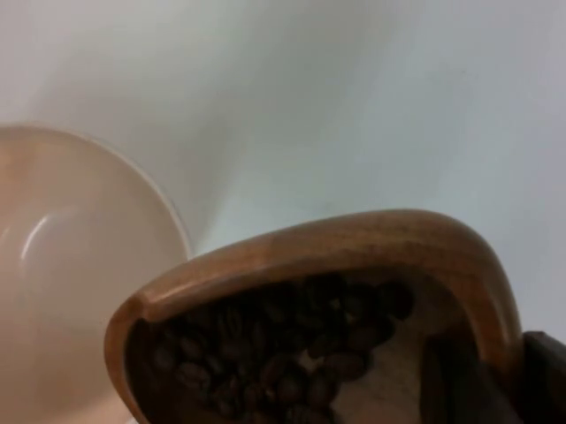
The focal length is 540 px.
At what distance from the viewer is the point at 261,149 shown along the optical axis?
0.359 meters

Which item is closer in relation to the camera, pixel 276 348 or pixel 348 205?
pixel 276 348

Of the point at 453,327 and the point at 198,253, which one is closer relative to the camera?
the point at 453,327

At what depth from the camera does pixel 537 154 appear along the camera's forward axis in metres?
0.362

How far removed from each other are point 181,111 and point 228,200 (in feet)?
0.218

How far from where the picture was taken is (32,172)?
35.5 cm

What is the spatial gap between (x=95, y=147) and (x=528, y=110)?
0.941 ft

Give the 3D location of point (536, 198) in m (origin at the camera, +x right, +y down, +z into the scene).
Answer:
(0.170, -0.019, 0.363)

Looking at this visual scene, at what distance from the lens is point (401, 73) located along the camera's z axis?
0.358 m

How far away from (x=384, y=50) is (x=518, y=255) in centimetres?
16.4

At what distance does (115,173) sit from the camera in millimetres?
357

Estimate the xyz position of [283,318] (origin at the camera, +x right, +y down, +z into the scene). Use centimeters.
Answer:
(0.0, 2.3, 13.5)

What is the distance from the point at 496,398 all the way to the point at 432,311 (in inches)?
1.60

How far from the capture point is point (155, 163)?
358 millimetres

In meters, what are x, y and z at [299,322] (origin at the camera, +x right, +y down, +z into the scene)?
(0.004, 0.024, 0.135)

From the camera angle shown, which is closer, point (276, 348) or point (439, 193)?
point (276, 348)

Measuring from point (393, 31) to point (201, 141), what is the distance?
0.146 meters

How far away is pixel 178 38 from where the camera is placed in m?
0.355

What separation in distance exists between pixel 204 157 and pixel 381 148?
0.118 m

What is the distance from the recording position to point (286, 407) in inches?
5.57

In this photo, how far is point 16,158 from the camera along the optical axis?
1.152 ft
